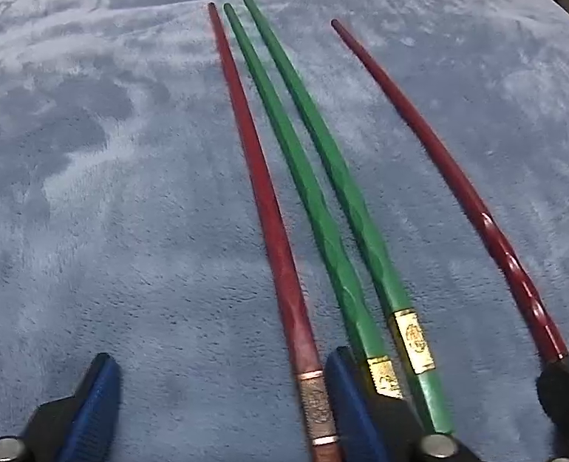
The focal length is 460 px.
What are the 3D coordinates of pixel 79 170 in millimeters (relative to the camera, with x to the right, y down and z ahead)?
(-71, -22, 147)

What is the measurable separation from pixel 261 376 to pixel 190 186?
0.069 meters

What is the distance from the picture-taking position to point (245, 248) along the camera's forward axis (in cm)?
14.1

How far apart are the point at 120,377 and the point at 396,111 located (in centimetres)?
15.9

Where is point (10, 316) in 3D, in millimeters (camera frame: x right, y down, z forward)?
(-78, 25, 113)

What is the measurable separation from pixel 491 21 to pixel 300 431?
1.004 feet

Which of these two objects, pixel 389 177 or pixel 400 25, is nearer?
pixel 389 177

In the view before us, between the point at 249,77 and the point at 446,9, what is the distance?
177 millimetres

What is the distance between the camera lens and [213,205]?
0.487ft

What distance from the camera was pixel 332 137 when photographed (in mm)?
174

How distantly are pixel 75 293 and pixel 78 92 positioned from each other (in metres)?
0.096

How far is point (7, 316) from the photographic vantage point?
0.113 meters

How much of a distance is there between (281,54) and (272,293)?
0.407 feet

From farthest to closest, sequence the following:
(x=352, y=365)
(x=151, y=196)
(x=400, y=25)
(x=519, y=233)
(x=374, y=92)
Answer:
(x=400, y=25) → (x=374, y=92) → (x=519, y=233) → (x=151, y=196) → (x=352, y=365)

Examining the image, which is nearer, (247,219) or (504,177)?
(247,219)

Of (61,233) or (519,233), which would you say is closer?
(61,233)

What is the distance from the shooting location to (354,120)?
188 mm

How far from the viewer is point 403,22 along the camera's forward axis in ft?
0.827

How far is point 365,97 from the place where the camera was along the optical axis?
0.655 ft

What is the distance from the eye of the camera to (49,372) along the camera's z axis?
0.106m

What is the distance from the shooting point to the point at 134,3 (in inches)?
9.02

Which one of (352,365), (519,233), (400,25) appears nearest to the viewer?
(352,365)

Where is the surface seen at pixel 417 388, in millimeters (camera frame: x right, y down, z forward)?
(39, 44, 120)
